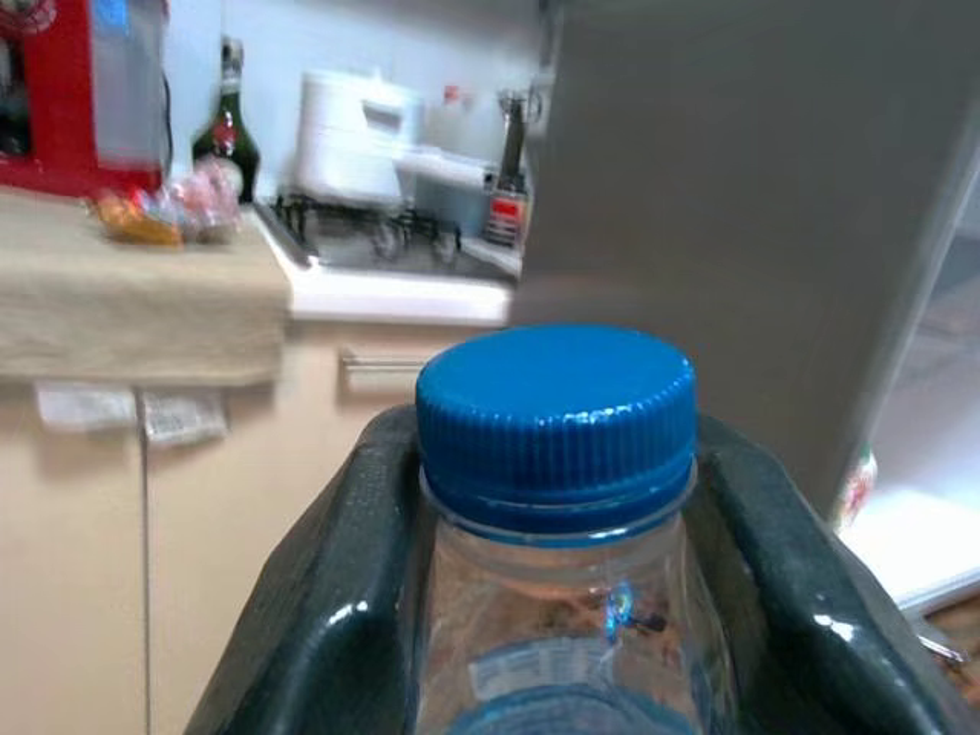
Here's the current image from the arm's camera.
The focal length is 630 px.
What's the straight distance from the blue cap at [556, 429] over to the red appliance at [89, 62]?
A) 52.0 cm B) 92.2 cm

B)

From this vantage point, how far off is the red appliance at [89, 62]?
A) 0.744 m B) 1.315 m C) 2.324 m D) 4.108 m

A)

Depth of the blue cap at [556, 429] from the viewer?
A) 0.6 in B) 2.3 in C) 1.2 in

B)

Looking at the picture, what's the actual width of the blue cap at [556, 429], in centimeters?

3.0 cm.

